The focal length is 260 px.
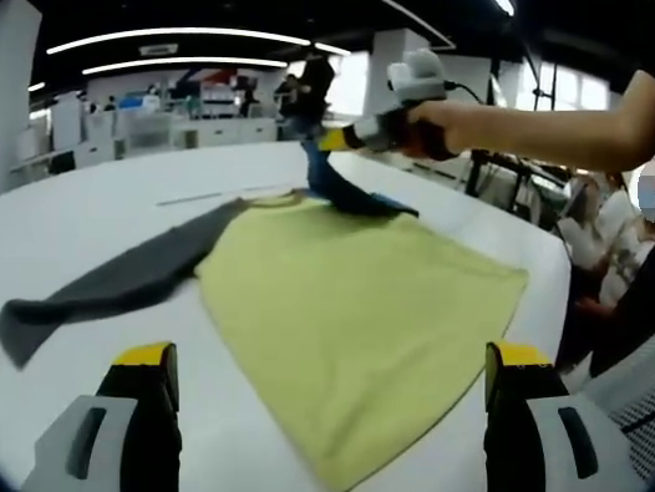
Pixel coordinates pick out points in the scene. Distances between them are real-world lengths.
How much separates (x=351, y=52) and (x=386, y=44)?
1.256 m

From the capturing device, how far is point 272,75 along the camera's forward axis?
5.063m

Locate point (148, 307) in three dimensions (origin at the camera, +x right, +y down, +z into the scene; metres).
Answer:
(-0.174, 0.061, 0.210)

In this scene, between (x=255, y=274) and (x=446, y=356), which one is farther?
(x=255, y=274)

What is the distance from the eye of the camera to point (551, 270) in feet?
1.099

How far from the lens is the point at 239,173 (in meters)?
0.623

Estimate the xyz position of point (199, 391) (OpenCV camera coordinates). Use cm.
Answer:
(-8.9, 10.3, 14.9)

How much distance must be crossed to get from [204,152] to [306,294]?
814 mm

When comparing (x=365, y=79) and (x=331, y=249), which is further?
(x=365, y=79)

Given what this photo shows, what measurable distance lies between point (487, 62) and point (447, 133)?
494.7 cm

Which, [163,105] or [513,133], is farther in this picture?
[163,105]

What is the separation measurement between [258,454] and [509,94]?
5.130m

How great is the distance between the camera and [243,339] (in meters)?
0.199

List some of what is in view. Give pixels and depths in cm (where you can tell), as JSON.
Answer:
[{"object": "white table", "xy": [70, 223]}, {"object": "yellow-green shirt", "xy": [358, 315], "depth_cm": 23.6}]

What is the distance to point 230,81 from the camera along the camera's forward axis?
185.13 inches

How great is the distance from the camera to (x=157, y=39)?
9.970 feet

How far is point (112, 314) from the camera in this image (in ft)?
0.622

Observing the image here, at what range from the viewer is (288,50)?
4.771 m
